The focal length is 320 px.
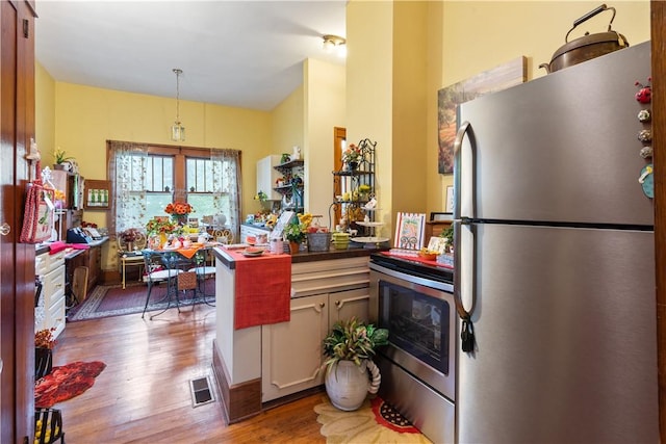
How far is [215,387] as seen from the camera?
231 cm

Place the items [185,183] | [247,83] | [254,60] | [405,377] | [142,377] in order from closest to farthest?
[405,377] < [142,377] < [254,60] < [247,83] < [185,183]

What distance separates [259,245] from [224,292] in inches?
15.7

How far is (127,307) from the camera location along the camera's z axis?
161 inches

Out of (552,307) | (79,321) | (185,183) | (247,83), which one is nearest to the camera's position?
(552,307)

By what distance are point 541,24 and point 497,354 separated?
184cm

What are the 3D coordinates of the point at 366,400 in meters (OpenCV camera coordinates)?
(0.23, 1.21, 2.15)

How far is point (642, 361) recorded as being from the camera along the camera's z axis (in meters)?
0.84

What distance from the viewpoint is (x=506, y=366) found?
1172mm

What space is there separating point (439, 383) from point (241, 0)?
354 centimetres

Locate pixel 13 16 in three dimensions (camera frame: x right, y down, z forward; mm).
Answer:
(-1169, -753, 1165)

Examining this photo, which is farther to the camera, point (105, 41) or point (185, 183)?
point (185, 183)

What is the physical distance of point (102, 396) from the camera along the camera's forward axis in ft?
7.21

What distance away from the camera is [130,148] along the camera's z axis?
5578mm

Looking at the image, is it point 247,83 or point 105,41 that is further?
point 247,83

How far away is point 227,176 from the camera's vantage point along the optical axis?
6.33 metres

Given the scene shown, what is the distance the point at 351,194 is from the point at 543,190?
5.58ft

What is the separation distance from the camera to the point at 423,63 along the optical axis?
259cm

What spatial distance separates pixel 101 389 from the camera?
2281 mm

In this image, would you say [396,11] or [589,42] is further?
[396,11]

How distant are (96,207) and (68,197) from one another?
99 centimetres

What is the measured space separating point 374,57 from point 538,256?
219cm

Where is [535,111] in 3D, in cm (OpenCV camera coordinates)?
(68, -37, 108)
